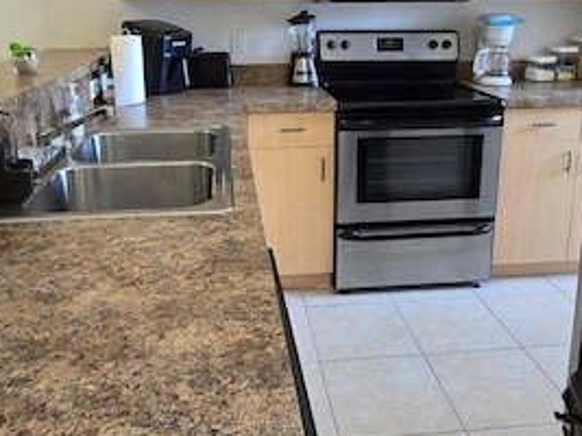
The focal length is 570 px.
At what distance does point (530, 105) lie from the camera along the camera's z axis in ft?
8.56

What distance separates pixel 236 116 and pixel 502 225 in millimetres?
1447

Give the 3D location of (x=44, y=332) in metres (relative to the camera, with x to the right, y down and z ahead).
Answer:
(-0.36, 0.16, 0.85)

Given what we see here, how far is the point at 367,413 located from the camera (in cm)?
210

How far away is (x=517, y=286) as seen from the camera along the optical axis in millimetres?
2913

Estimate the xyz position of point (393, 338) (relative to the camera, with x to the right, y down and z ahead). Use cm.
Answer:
(43, 48, 251)

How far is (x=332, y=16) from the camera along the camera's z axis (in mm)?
3007

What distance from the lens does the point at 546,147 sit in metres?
2.70

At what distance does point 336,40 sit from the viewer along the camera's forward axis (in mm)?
2980

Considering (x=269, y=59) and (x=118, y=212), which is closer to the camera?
(x=118, y=212)

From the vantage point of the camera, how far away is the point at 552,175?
2756mm

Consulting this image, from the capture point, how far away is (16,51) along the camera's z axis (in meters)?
1.77

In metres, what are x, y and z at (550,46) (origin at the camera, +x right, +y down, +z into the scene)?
(1.49, -1.01, 3.17)

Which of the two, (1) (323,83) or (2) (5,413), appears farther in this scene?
(1) (323,83)

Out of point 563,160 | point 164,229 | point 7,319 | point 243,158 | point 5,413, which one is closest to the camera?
point 5,413

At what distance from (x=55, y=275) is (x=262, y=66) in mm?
2256

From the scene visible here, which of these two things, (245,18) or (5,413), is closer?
(5,413)

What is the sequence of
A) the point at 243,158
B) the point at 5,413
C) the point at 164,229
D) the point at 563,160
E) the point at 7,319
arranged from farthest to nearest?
the point at 563,160
the point at 243,158
the point at 164,229
the point at 7,319
the point at 5,413

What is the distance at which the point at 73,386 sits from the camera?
2.45 ft

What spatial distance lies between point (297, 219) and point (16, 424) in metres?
2.08

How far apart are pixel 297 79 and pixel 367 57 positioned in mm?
409

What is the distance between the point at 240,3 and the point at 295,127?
2.85ft

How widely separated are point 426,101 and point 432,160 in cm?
28
